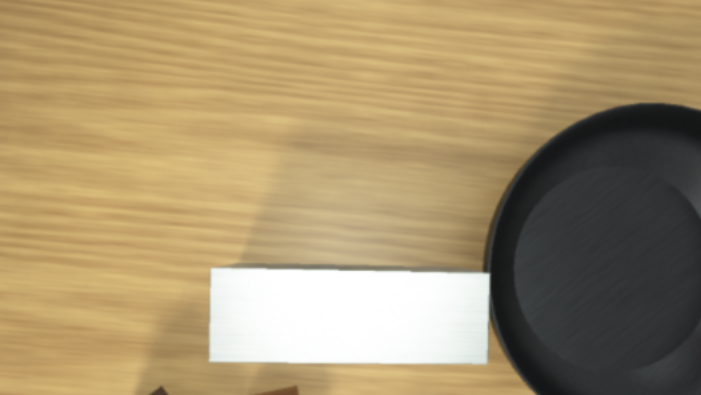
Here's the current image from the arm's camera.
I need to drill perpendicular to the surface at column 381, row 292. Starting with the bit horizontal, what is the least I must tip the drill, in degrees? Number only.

90

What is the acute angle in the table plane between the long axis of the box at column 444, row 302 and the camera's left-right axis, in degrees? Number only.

1

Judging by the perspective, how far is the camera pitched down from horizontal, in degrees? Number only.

85

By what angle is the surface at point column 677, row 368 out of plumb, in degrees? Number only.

58

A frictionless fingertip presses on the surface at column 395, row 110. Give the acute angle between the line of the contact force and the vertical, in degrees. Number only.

0

